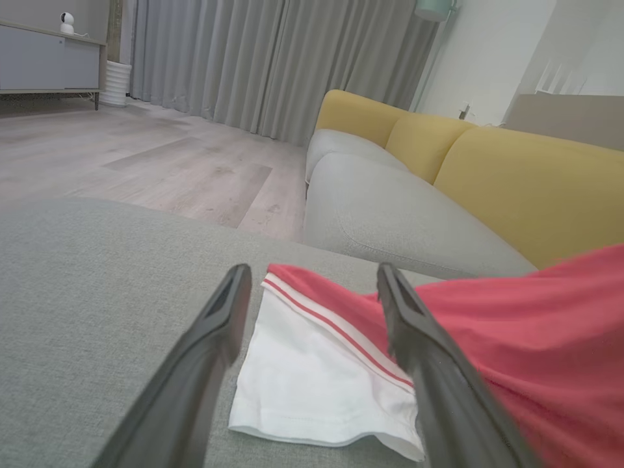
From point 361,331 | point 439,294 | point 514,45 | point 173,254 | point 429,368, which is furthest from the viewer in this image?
point 514,45

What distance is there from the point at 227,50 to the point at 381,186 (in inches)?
124.36

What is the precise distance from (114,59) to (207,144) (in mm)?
1293

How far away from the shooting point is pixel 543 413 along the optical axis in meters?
0.224

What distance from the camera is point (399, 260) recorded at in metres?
0.634

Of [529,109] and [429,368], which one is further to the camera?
[529,109]

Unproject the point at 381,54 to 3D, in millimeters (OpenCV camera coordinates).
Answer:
(746, -1908, 3428)

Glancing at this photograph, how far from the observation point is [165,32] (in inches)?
130.56

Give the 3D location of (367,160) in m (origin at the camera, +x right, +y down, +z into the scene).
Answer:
(0.262, -0.343, 1.508)

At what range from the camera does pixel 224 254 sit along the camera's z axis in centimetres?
36.2

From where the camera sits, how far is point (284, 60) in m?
3.434

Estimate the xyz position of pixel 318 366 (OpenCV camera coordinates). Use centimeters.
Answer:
(0.5, 10.2, 23.9)

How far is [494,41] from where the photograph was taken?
2113 millimetres

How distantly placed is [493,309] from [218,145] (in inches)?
101.24

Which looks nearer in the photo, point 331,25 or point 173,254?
point 173,254

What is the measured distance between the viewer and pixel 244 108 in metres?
3.595

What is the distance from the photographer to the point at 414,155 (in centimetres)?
201.0

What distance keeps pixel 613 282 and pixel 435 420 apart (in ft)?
1.086

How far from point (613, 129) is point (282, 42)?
10.242 feet

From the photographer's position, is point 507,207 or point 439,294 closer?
point 439,294

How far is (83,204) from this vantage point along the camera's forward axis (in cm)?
40.9

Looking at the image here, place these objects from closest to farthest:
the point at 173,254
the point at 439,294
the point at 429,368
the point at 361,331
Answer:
the point at 429,368 < the point at 361,331 < the point at 439,294 < the point at 173,254

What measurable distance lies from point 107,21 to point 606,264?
3679 mm
